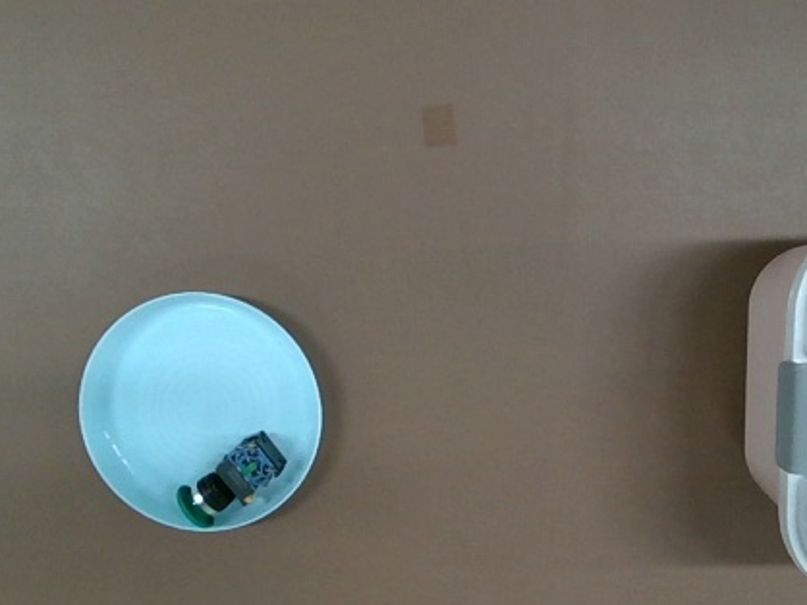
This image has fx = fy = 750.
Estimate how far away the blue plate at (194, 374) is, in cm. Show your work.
Real size: about 18.7 cm
Edge pixels: (80, 411), (321, 411)
Apparent size = 321 - 80 = 241 px
Distance from the camera = focal length * real size / apparent size = 750 * 18.7 / 241 = 58.2 cm
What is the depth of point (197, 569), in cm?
60.5
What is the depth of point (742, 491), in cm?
58.8
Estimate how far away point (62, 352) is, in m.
0.584
